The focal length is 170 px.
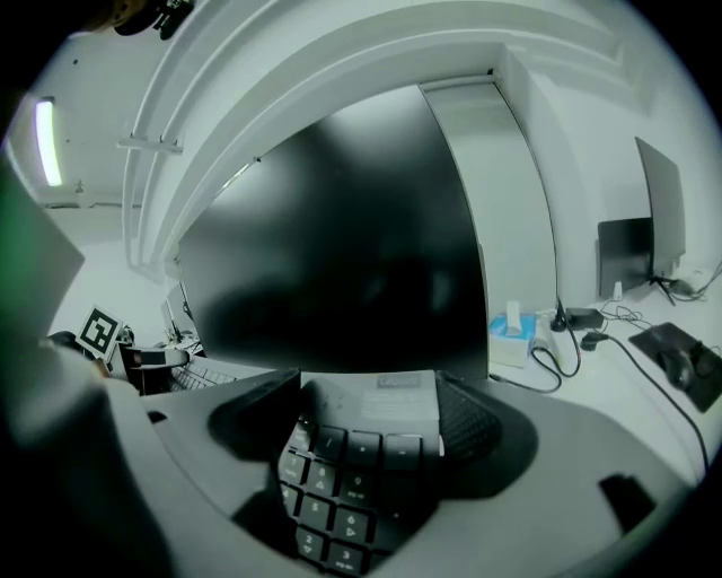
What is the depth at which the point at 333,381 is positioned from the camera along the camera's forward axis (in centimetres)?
9.0

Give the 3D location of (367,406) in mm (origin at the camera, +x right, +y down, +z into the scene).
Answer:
(1, 60, 75)

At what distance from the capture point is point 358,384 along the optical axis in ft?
0.28

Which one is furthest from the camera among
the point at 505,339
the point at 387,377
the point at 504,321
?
the point at 504,321

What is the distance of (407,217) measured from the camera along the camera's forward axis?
0.14 m

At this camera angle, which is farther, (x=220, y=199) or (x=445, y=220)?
(x=220, y=199)

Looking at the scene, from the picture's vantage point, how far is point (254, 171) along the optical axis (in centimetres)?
17.6

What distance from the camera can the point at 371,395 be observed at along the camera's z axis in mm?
79

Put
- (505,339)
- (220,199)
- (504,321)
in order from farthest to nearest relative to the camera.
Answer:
1. (504,321)
2. (505,339)
3. (220,199)

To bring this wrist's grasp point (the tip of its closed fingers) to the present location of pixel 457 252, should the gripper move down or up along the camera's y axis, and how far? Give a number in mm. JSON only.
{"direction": "up", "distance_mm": 82}

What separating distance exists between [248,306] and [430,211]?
25.1 centimetres

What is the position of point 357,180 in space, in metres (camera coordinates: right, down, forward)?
(-0.007, -0.100, 0.143)

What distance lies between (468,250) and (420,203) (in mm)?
56

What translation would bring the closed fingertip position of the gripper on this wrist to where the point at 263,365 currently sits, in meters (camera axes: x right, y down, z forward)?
(-0.148, 0.066, 0.121)

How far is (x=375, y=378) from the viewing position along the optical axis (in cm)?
8.6

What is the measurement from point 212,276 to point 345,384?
298mm

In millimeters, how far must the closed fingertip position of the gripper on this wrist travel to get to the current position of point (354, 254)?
97

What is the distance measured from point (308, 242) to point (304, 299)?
0.205ft

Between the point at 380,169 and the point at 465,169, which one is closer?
the point at 380,169

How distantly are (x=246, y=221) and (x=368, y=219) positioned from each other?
0.17m

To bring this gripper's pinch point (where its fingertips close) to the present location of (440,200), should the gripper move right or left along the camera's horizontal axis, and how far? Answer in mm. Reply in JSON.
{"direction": "right", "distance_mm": 71}

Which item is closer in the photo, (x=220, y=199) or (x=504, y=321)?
(x=220, y=199)

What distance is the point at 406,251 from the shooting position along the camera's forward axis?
14.2 centimetres

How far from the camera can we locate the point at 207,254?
0.23 metres

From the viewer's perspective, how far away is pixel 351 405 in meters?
0.08

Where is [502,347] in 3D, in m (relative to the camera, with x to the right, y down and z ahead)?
(0.283, 0.122, 0.283)

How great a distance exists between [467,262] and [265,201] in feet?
0.74
